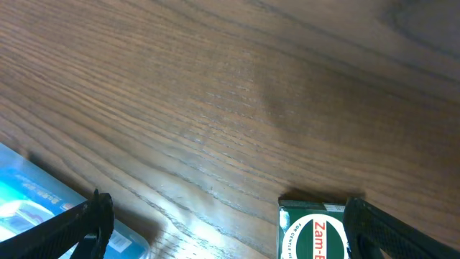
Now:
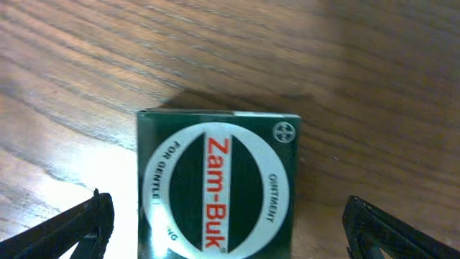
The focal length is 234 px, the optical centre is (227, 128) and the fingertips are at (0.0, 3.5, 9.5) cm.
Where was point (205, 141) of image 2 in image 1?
[313, 223]
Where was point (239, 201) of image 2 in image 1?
[331, 254]
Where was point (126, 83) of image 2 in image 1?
[261, 184]
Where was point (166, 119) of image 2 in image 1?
[294, 212]
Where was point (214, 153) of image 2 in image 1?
[318, 229]
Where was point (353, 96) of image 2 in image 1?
[391, 195]
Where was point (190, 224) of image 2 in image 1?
out of view
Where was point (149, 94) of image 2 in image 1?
[273, 190]
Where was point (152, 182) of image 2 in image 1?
[288, 242]
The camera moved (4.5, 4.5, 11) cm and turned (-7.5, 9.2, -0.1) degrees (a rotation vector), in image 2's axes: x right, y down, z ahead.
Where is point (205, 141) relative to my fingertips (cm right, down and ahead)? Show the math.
Match in image 1: (313, 223)
Lens distortion: small
With the camera's turn undone = (313, 223) rotated by (7.5, -9.2, 0.1) degrees = (270, 186)
Shift in x = 270 - 205 = 65 px
Pixels from centre = 270 - 227 = 43 px
Depth = (focal length * move right - pixels from centre * move ahead) / shift = (234 * 4.5 - 43 * 11) / 65 = (1053 - 473) / 65 = 580 / 65 = 8.9 cm
Right of the camera = (x - centre x) * depth / focal length = (205 - 227) * 8.9 / 234 = -0.8 cm
Down from the camera = (y - centre y) * depth / focal length = (141 - 128) * 8.9 / 234 = 0.5 cm
Offset = (right, down, depth) - fingertips = (-0.8, 0.5, 8.9) - (0.0, 3.5, 9.5) = (-0.8, -3.0, -0.6) cm
Between the fingers? no
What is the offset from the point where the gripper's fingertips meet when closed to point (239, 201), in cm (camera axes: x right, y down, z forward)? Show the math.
Match in image 1: (331, 254)
Lens distortion: small
With the camera's turn undone = (331, 254) rotated by (7.5, -9.2, 0.1) degrees = (284, 212)
Shift in x = 284 - 239 = 45 px
Pixels from centre = 284 - 227 = 57 px
Depth = (focal length * move right - pixels from centre * move ahead) / shift = (234 * 4.5 - 57 * 11) / 45 = (1053 - 627) / 45 = 426 / 45 = 9.5 cm
Right of the camera = (x - centre x) * depth / focal length = (239 - 227) * 9.5 / 234 = 0.5 cm
Down from the camera = (y - centre y) * depth / focal length = (201 - 128) * 9.5 / 234 = 3.0 cm
Offset = (right, down, depth) - fingertips = (0.5, 3.0, 9.5) - (0.0, 3.5, 9.5) = (0.5, -0.5, 0.0) cm
Between the fingers? yes
